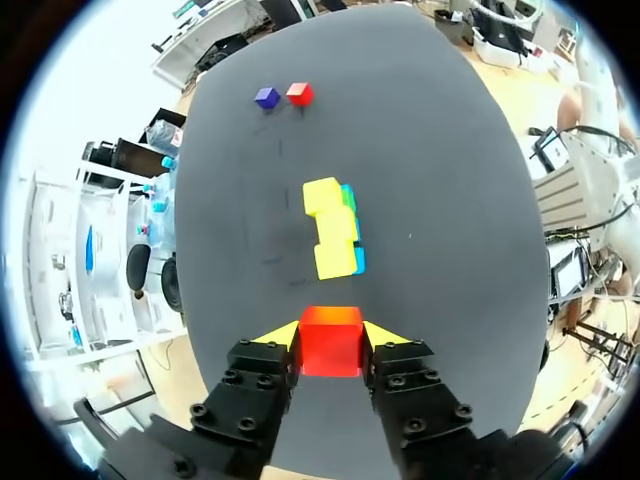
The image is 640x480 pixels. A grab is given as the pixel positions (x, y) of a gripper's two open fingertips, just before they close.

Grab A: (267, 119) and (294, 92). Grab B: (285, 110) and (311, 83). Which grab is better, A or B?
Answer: B

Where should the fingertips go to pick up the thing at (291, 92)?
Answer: [[299, 111], [310, 84]]

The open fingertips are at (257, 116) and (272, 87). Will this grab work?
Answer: Yes

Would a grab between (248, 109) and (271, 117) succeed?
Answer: No

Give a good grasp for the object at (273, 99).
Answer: [[260, 112], [281, 90]]

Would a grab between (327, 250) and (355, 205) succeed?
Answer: No

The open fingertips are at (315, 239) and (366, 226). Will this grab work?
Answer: Yes

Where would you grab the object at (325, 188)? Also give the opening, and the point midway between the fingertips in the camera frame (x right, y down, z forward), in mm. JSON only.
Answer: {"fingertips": [[317, 234], [367, 221]], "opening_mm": 55, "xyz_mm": [12, -17, 216]}

